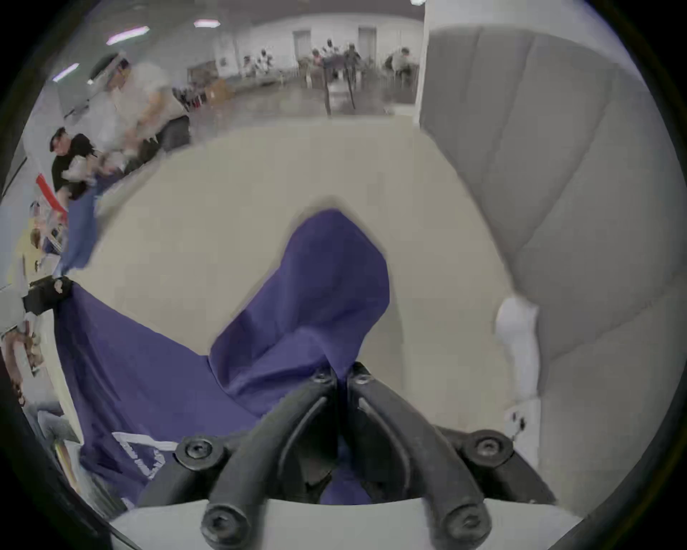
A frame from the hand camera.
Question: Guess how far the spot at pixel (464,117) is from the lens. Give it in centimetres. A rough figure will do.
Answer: roughly 30 centimeters

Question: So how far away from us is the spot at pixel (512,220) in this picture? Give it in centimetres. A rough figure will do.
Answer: roughly 24 centimeters

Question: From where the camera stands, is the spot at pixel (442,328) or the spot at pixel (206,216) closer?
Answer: the spot at pixel (442,328)

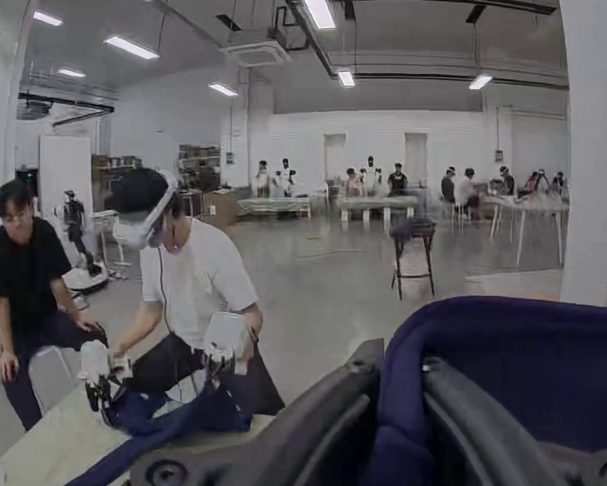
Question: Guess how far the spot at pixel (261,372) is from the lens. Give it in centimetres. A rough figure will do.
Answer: roughly 118 centimeters

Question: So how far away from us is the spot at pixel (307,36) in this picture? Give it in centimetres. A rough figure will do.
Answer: roughly 484 centimeters

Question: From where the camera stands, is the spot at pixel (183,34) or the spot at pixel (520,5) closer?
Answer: the spot at pixel (520,5)

